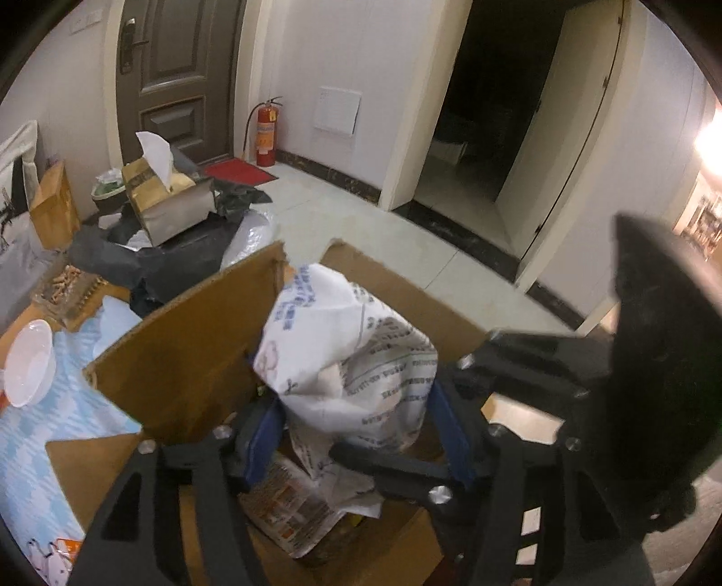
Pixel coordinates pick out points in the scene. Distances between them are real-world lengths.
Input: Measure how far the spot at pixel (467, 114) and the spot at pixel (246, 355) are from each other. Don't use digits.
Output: One hundred nine inches.
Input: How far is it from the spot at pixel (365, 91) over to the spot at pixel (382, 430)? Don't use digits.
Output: Sixty-three inches.
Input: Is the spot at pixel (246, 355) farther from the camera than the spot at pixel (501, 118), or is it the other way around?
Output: The spot at pixel (501, 118).
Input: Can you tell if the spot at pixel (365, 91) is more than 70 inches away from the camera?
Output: Nope.
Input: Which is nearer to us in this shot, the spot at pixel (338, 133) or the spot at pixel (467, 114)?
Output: The spot at pixel (338, 133).
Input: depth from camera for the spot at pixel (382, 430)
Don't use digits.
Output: Four inches.
